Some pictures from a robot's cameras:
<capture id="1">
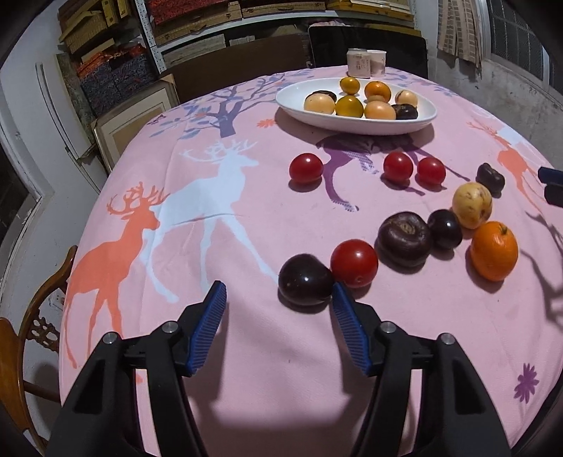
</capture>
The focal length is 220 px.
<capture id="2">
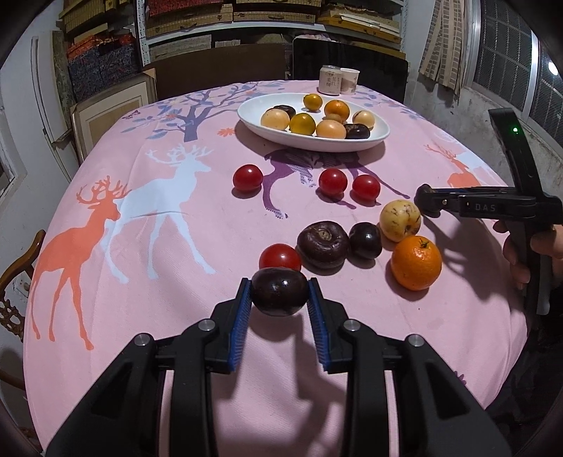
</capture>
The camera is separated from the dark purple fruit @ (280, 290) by 104 mm.
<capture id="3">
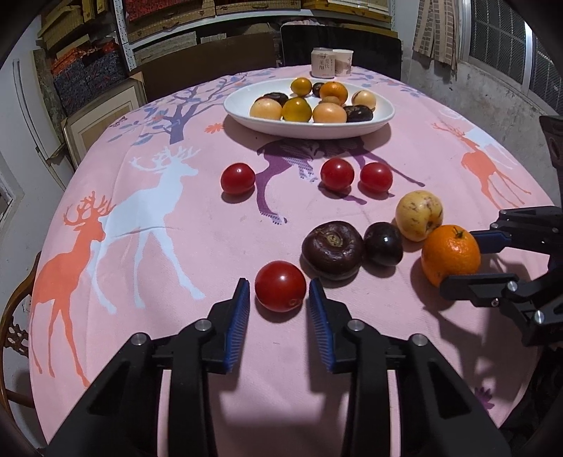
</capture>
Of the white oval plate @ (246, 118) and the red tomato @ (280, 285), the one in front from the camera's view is the red tomato.
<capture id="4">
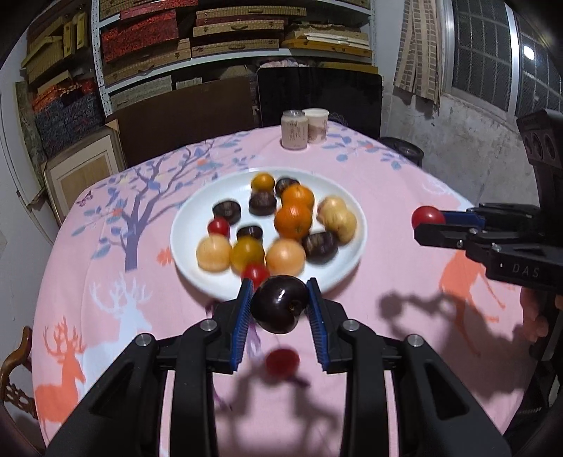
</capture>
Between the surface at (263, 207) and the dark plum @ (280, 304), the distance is 224 mm.
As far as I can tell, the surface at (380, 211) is 328 mm from the camera.
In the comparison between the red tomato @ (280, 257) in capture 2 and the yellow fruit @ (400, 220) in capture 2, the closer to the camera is the red tomato.
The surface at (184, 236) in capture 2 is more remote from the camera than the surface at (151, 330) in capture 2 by 57 mm.
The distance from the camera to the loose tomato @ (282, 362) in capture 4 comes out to 158 mm.
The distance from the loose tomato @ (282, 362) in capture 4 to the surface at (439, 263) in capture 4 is 250 mm.
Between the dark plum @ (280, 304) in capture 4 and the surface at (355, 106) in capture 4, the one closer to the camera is the dark plum @ (280, 304) in capture 4.
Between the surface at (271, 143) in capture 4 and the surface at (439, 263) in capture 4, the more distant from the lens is the surface at (271, 143) in capture 4.
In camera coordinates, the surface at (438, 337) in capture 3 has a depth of 102 mm.
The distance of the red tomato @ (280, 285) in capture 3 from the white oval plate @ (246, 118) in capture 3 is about 194 mm.
